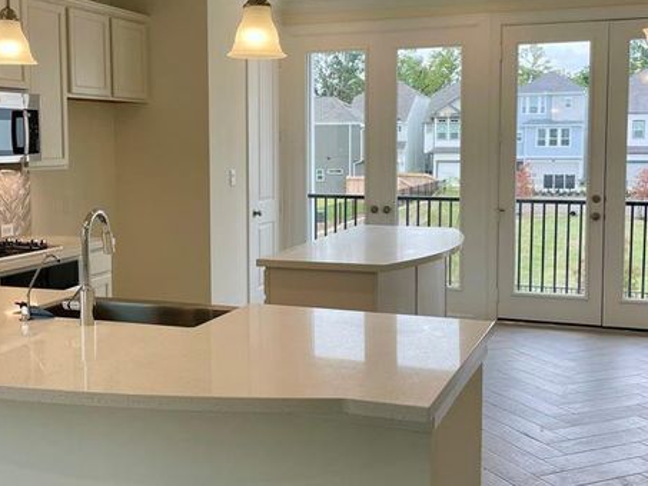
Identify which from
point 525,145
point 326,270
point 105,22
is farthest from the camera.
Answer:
point 525,145

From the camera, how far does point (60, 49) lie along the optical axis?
16.1 ft

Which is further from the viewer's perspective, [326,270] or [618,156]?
[618,156]

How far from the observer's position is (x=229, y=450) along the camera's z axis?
2254mm

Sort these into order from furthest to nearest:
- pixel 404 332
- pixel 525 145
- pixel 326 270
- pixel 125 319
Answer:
pixel 525 145, pixel 326 270, pixel 125 319, pixel 404 332

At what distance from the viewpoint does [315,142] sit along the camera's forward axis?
280 inches

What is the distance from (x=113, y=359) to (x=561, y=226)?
498 centimetres

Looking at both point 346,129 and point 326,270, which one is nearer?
point 326,270

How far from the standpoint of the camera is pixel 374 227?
5.51m

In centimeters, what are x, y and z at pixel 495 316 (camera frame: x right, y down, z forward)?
(142, 61, 672)

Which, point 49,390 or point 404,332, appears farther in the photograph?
point 404,332

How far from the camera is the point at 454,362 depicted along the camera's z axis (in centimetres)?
216

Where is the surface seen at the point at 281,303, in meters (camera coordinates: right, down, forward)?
(-0.22, 0.31, 4.18)

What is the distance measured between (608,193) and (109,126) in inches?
153

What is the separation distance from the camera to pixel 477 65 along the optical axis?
6512 mm

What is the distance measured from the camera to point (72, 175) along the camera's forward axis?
5.56 meters

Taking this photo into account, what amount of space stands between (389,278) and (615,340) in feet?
9.12

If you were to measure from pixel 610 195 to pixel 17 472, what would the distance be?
5.07m

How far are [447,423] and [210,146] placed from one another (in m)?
3.95

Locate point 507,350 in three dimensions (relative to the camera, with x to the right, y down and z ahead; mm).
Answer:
(1292, 760, 5736)

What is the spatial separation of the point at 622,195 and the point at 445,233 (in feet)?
6.40

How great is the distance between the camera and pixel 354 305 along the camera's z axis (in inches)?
158

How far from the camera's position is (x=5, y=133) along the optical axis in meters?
4.29
